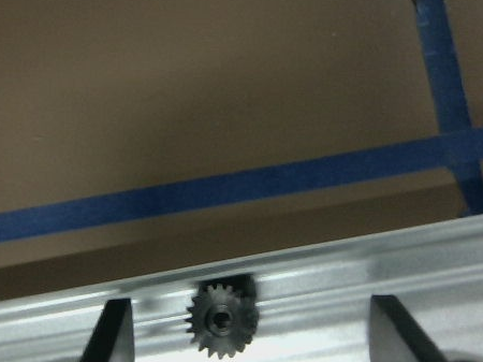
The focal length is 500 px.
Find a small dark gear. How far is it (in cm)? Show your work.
Pixel: (223, 320)
Endpoints: (191, 306), (251, 337)
Span in pixels = sqrt((251 - 191)**2 + (337 - 306)**2) = 68 px
Real span ~ 2.0 cm
Distance = focal length * real span / span in pixels = 500 * 2.0 / 68 = 14.7 cm
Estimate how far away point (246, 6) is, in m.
0.168
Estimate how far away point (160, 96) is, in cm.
16.9
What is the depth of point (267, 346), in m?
0.157
